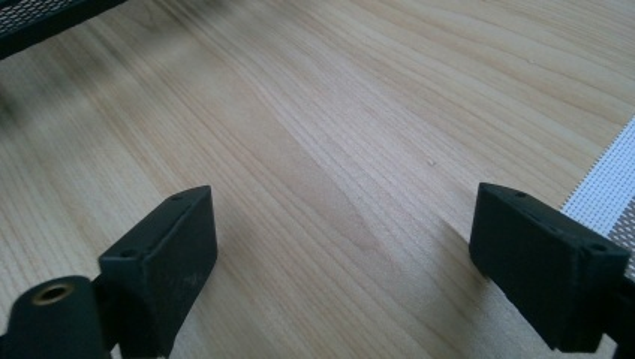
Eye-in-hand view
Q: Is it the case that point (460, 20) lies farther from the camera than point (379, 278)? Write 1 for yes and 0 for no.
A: 1
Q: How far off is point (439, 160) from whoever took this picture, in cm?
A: 11.7
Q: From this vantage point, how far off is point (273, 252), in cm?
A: 10.1
